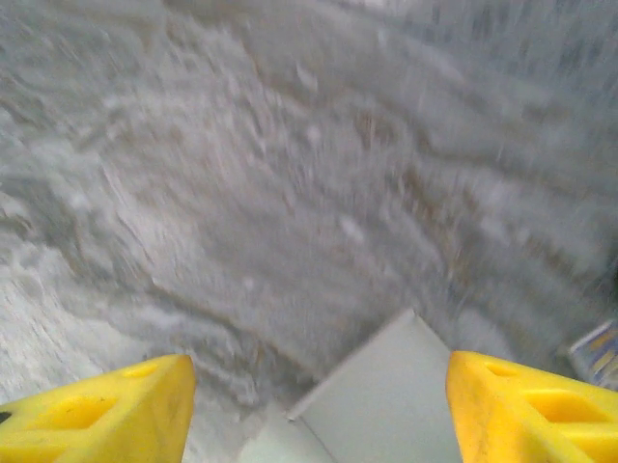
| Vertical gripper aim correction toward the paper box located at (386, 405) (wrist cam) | down |
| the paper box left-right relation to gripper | right |
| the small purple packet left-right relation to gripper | right |
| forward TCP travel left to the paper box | 0.171 m |
